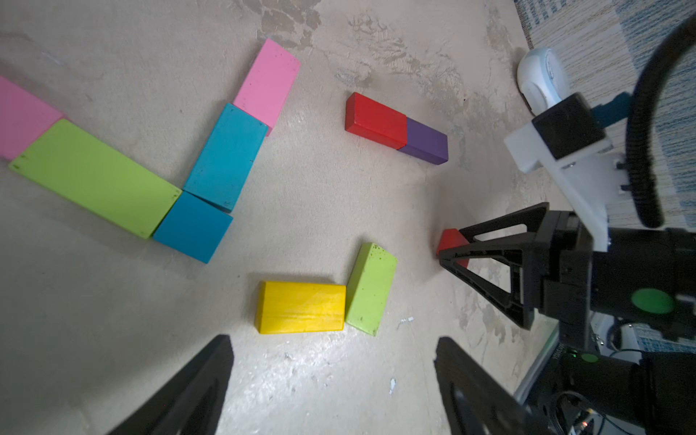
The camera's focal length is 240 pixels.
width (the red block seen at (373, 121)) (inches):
1.3
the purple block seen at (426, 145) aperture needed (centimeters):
3.2
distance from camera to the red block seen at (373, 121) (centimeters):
21.1
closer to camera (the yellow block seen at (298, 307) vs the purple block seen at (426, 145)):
yellow block
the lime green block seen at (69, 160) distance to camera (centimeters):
11.3
